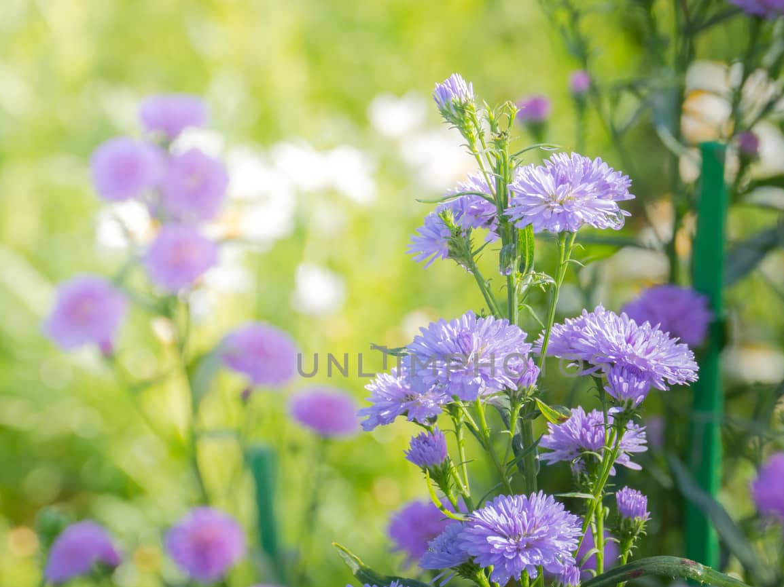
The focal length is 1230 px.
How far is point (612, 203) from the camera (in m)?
0.318
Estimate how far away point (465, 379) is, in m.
0.311
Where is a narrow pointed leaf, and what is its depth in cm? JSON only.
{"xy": [664, 569], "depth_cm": 33.9}
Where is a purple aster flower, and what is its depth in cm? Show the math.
Pixel: (623, 352)
Edges: (552, 331), (696, 374)
Span in the image = √((696 - 552)² + (374 - 331)²) = 150 px
True span ≈ 4.0 cm
Distance = focal length × true span / span in the image = 1230 × 4.0 / 150 = 32.8 cm
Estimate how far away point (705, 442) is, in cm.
48.5
